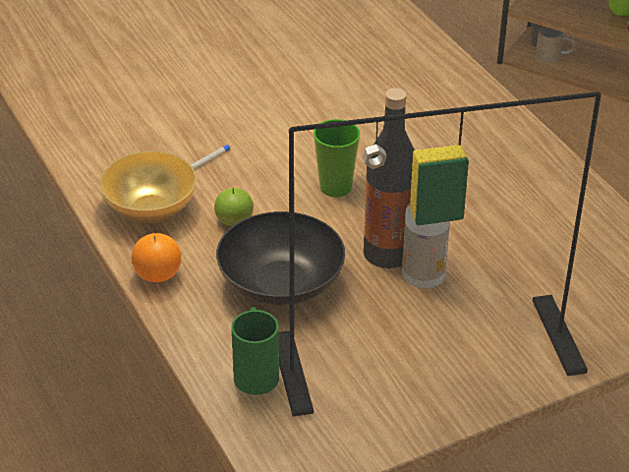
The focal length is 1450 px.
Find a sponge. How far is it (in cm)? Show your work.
Location: (438, 185)
Edge pixels: (412, 183), (466, 186)
Size in pixels = sqrt((466 - 412)^2 + (186 - 183)^2) = 54 px
True size: about 7.0 cm
Distance = focal length * true size / size in pixels = 1450 * 7.0 / 54 = 188.0 cm
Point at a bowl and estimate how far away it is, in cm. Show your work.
Location: (148, 186)
Edge pixels: (100, 187), (195, 187)
Size in pixels = 195 - 100 = 95 px
True size: about 15.0 cm
Distance = focal length * true size / size in pixels = 1450 * 15.0 / 95 = 228.9 cm
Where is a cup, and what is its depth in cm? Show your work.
Location: (336, 157)
Edge pixels: (336, 126), (343, 195)
Size in pixels = sqrt((343 - 336)^2 + (195 - 126)^2) = 69 px
True size: about 11.2 cm
Distance = focal length * true size / size in pixels = 1450 * 11.2 / 69 = 235.4 cm
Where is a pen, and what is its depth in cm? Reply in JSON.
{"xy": [210, 156], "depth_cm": 243.6}
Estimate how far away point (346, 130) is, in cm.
235.1
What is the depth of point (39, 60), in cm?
266.9
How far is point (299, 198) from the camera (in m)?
2.37
